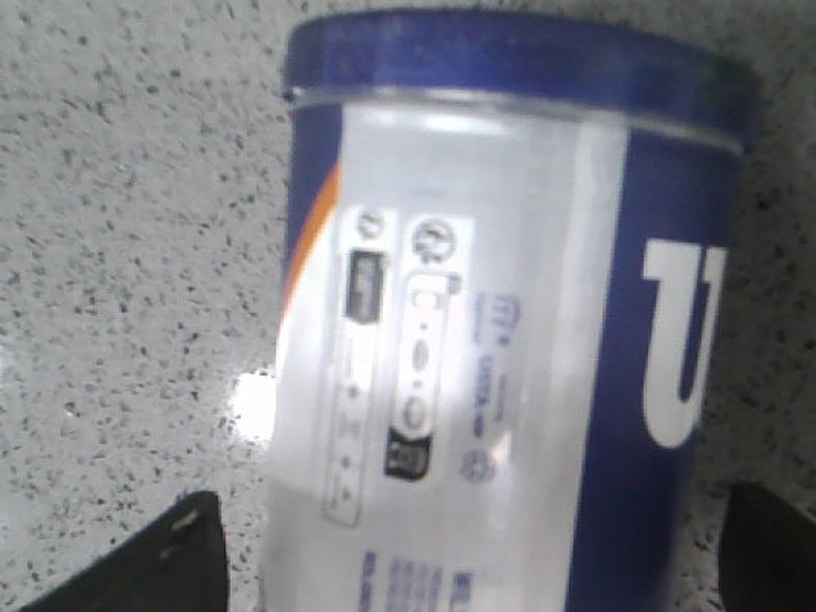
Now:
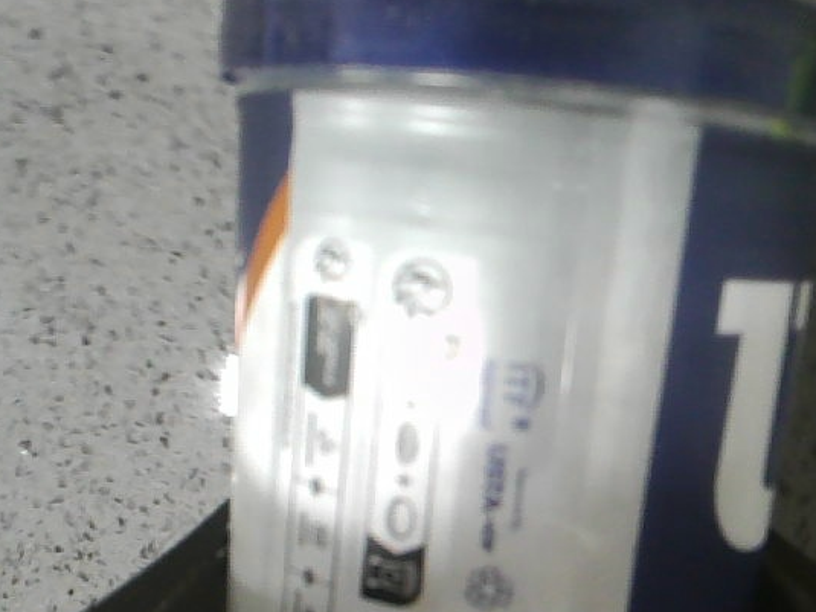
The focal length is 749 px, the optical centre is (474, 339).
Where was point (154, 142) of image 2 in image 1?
[186, 128]
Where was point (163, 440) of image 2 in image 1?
[194, 394]
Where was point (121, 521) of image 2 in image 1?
[157, 471]
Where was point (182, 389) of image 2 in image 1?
[210, 347]
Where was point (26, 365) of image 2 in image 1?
[70, 333]
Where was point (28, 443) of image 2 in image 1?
[72, 405]
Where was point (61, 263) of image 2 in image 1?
[101, 239]
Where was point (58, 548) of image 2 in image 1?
[100, 500]
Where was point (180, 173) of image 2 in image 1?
[208, 154]
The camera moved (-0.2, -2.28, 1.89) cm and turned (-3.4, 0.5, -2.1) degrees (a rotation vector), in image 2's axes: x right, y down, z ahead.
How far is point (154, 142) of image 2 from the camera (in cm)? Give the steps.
Same point in image 1: (186, 128)
Lens distortion: small
Without the rotation = (186, 128) rotated by (3.4, -0.5, 2.1) degrees = (182, 67)
Parallax in y = 67 − 142 = -75 px
Pixels from centre = 67 − 339 = -272 px
Depth = (focal length × move down − pixels from centre × move ahead) / parallax = (749 × (-2.28) − (-272) × 1.89) / (-75) = (-1707.72 − (-514.08)) / (-75) = -1193.64 / (-75) = 15.9 cm
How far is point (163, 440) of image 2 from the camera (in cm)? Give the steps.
Same point in image 1: (194, 394)
Lens distortion: small
Without the rotation = (194, 394) rotated by (3.4, -0.5, 2.1) degrees = (186, 339)
Parallax in y = 339 − 440 = -101 px
Pixels from centre = 339 − 339 = 0 px
Depth = (focal length × move down − pixels from centre × move ahead) / parallax = (749 × (-2.28) − 0 × 1.89) / (-101) = (-1707.72 − 0) / (-101) = -1707.72 / (-101) = 16.9 cm
